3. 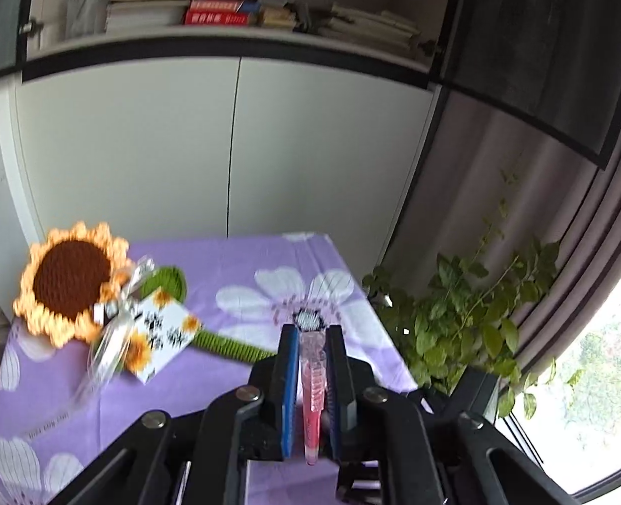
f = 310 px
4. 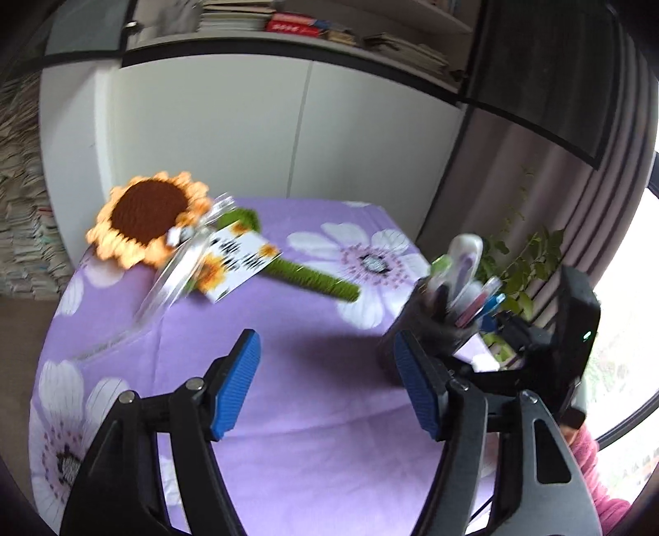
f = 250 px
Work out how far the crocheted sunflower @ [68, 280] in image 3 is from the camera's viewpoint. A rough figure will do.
around 12 in

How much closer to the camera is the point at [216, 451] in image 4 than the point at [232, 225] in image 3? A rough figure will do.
25 in

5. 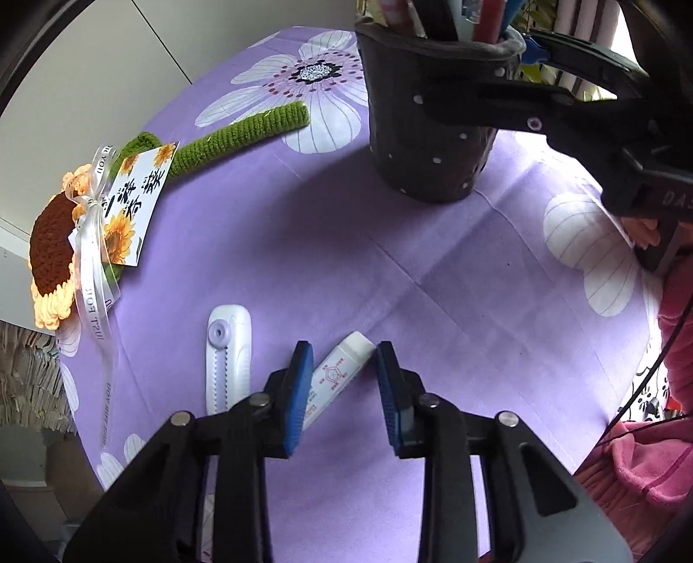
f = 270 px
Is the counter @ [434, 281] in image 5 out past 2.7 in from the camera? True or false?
true

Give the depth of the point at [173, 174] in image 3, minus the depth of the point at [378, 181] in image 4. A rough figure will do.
-5 in

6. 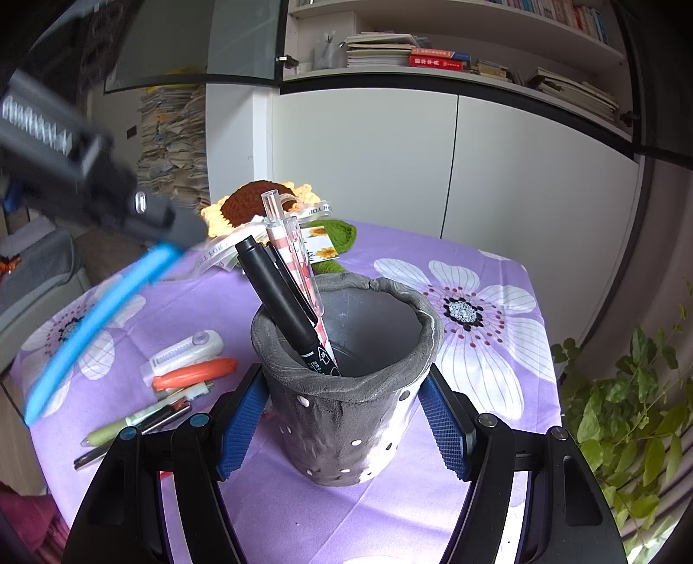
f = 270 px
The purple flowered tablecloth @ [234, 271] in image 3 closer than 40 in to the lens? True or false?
true

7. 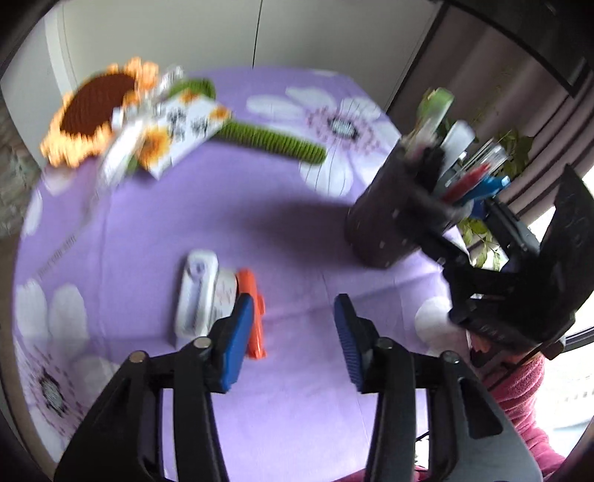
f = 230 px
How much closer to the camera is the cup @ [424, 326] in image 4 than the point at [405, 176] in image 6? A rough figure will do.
16 in

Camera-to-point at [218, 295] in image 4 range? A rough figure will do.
around 10 in

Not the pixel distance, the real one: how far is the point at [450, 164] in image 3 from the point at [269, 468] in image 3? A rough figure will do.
around 33 in

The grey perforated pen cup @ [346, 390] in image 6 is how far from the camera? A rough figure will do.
around 3 in

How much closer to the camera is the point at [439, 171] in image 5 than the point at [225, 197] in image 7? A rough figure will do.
3 in

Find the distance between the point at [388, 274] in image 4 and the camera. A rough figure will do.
around 15 in

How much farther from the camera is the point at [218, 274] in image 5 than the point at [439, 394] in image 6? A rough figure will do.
3 in

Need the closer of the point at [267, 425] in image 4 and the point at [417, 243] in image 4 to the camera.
the point at [267, 425] in image 4

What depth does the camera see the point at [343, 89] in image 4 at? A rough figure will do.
around 21 in

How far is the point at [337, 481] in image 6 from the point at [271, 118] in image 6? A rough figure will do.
around 33 in

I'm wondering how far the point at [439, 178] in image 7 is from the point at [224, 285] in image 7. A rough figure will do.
around 6 in

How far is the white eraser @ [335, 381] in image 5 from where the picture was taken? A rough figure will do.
around 5 in

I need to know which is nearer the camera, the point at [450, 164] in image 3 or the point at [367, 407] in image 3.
the point at [367, 407] in image 3

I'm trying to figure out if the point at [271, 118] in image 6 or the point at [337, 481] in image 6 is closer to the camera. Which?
the point at [337, 481] in image 6

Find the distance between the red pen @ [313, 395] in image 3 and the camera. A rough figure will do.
around 4 in

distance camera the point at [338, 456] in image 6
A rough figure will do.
around 4 in

